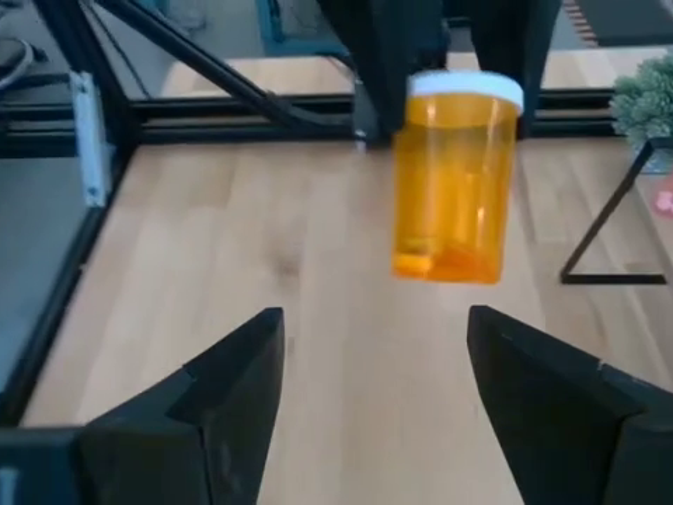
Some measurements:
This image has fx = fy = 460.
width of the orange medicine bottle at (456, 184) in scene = 3.9 cm
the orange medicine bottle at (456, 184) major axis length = 6.7 cm
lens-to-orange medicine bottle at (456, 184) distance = 14.5 cm
